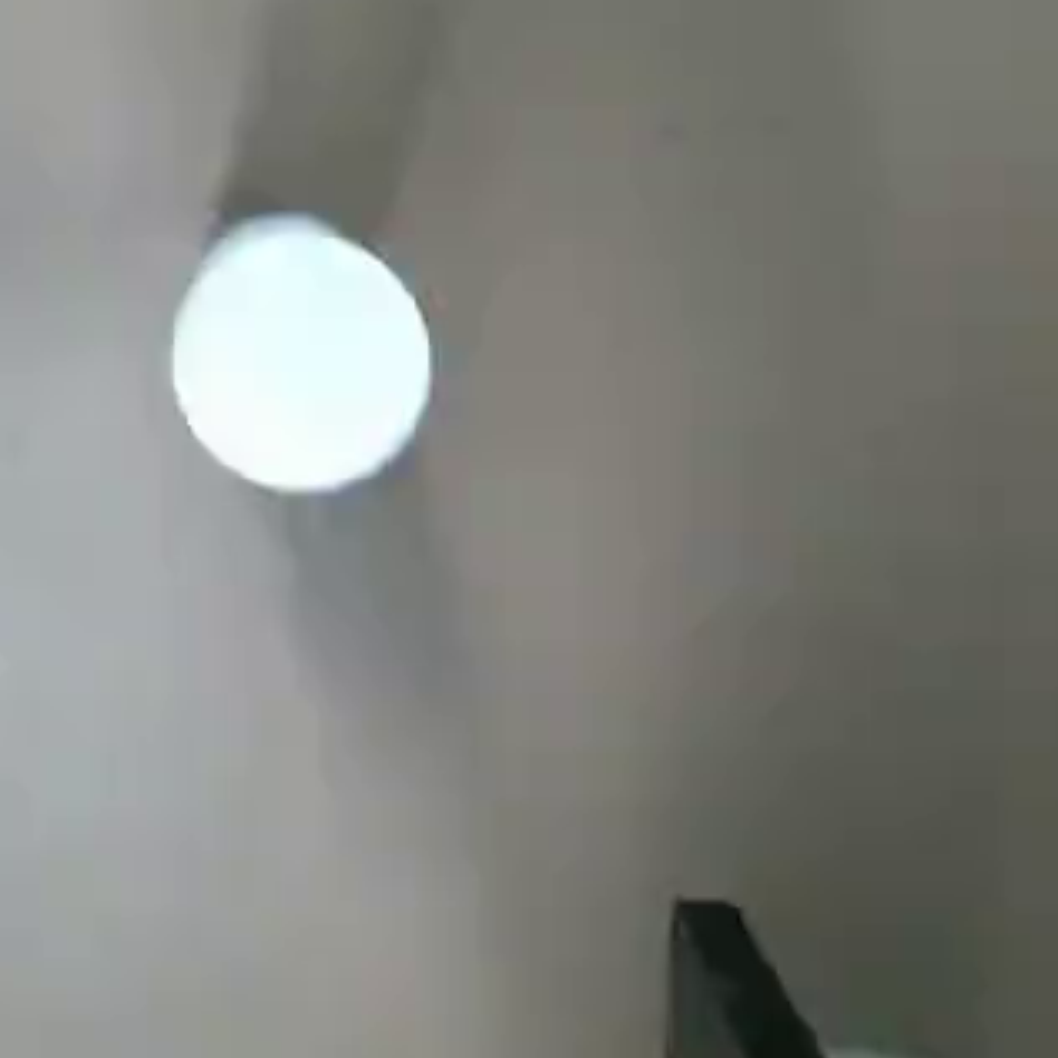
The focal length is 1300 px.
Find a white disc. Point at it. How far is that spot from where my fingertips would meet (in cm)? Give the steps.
Where the fingertips would meet: at (298, 919), depth ≈ 15.6 cm
White disc: at (299, 356), depth ≈ 30.2 cm
Forward = object depth − fingertip depth = 30.2 − 15.6 = 14.6 cm
Right of the fingertips ≈ -0.7 cm
Down from the fingertips ≈ -8.3 cm
Distance = √(forward² + right² + down²) = √(14.6² + (-0.7)² + (-8.3)²) = 16.8 cm
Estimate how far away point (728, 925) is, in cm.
13.1
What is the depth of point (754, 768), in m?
0.539
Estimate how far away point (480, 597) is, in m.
0.508
